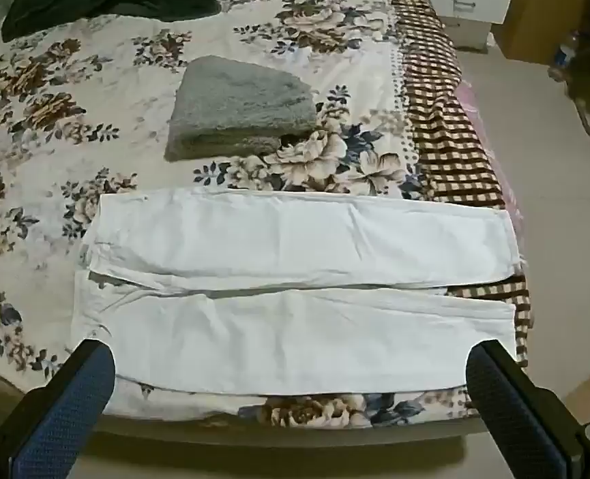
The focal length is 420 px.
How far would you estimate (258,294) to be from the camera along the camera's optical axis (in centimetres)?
74.9

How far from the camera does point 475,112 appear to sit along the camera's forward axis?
967 mm

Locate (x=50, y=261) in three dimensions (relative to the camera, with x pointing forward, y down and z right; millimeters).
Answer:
(771, 51, -507)

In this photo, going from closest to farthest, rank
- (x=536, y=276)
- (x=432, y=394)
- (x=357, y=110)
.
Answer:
1. (x=432, y=394)
2. (x=357, y=110)
3. (x=536, y=276)

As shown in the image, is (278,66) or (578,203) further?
(578,203)

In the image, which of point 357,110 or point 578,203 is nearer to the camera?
point 357,110

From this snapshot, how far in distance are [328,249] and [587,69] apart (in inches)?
79.62

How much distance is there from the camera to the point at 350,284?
2.439 ft

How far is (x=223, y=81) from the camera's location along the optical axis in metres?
0.863

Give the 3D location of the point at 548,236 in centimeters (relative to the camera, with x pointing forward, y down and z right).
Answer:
(136.3, -0.5, 94.4)

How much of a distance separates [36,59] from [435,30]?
1.303 m

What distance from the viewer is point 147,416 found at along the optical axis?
667 mm

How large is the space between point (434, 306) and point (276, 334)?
0.286 meters

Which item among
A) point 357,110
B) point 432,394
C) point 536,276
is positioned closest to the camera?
point 432,394

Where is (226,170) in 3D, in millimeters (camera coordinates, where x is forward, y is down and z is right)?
(868, -145, -143)

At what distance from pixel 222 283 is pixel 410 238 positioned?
0.360 metres

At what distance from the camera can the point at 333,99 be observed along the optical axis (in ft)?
3.164

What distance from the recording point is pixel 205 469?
3.223 feet

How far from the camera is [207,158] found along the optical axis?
2.893 ft

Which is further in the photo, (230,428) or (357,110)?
(357,110)

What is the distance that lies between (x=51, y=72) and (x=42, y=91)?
3.59 inches

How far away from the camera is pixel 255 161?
2.874 ft

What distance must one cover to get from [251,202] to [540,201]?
1221 mm
